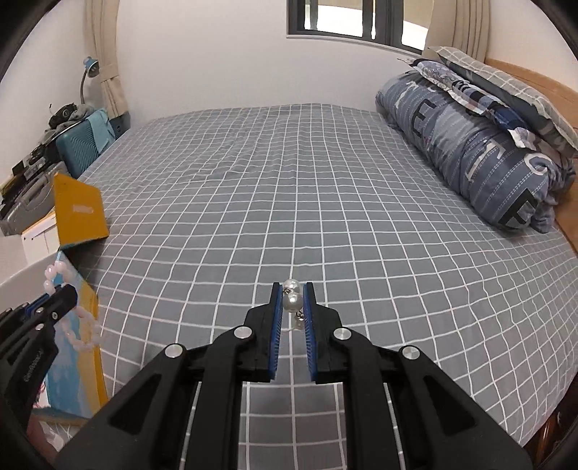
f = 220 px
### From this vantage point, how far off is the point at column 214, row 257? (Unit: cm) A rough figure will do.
35 cm.

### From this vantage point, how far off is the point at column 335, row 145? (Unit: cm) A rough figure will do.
74 cm.

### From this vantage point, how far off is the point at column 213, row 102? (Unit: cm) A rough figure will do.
94 cm.

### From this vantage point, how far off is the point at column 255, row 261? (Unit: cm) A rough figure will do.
35 cm.

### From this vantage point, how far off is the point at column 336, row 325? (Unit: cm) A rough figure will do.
8 cm.

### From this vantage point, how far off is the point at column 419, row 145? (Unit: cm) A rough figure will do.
70 cm.

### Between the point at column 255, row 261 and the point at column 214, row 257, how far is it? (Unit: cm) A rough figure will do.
7 cm.

